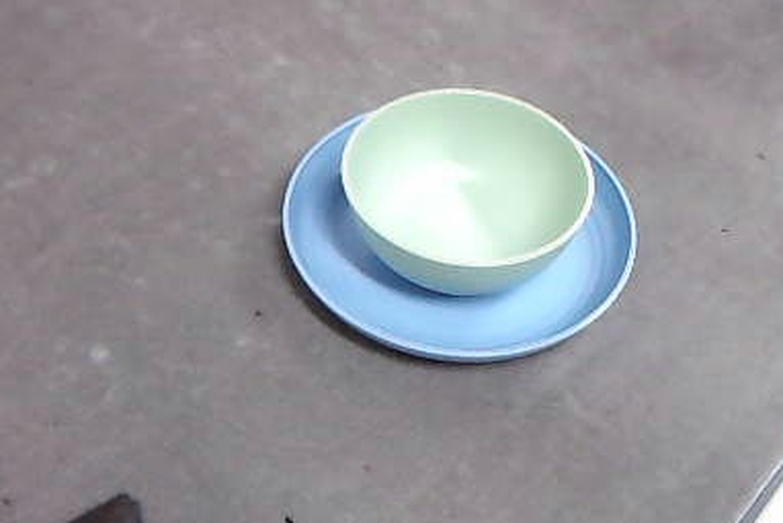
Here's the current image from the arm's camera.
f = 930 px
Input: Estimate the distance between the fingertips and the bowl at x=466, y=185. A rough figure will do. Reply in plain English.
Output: Close to 446 mm.
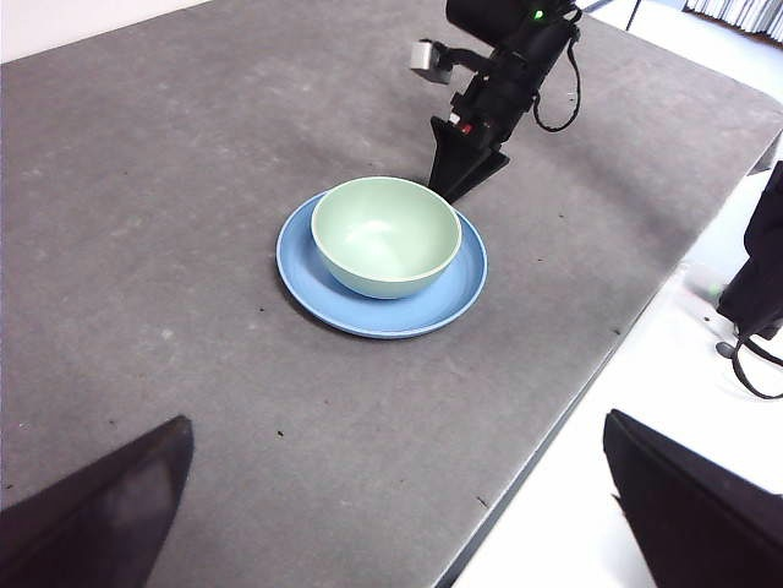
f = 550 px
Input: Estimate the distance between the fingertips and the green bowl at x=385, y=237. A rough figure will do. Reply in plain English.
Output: Close to 445 mm.
